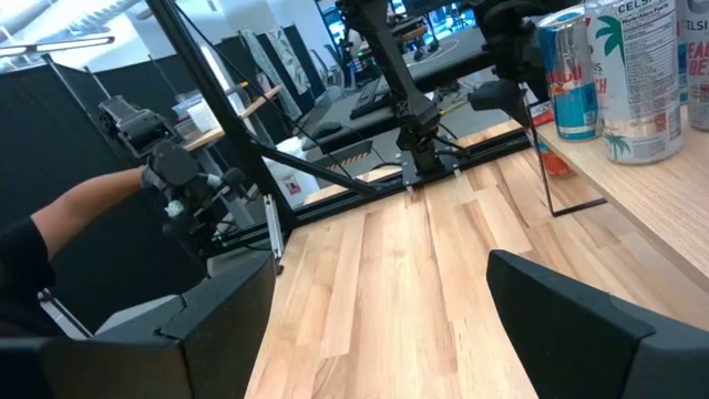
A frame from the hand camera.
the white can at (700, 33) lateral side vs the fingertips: Right.
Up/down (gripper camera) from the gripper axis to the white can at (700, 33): Up.
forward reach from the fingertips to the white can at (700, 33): 8.9 inches.
